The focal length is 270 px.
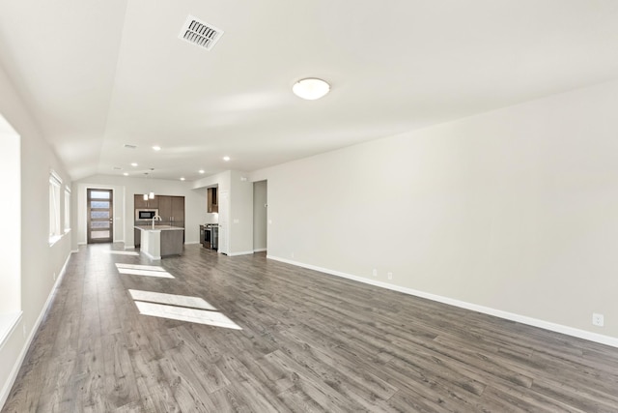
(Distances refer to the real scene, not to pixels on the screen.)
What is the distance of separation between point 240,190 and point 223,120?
480cm

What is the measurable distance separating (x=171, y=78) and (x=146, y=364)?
270cm

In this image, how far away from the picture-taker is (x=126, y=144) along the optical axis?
5.07 m

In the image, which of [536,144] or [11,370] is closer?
[11,370]

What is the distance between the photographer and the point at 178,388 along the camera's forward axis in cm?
211

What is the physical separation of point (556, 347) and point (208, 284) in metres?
5.04

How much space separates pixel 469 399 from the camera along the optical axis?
201 cm

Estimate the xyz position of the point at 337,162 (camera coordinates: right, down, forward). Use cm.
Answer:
(62, -96, 578)

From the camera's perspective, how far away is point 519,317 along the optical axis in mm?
3395

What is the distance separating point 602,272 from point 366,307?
267cm

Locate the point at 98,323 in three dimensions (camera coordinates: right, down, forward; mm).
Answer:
(-2617, 1456, 3322)

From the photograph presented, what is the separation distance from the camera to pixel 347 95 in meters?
3.06

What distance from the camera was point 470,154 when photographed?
3840mm

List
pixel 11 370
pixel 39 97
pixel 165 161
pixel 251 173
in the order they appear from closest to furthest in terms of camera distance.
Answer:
pixel 11 370, pixel 39 97, pixel 165 161, pixel 251 173

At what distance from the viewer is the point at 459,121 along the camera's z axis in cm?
393

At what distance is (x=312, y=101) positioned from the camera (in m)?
3.21

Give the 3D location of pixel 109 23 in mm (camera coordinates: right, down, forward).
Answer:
(-1279, -1171, 1710)

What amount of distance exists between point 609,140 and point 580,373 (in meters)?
2.40

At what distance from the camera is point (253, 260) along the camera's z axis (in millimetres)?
7441

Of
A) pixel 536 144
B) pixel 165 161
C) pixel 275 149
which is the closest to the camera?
pixel 536 144

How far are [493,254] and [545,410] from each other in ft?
6.78

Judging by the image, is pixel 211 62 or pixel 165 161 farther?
pixel 165 161
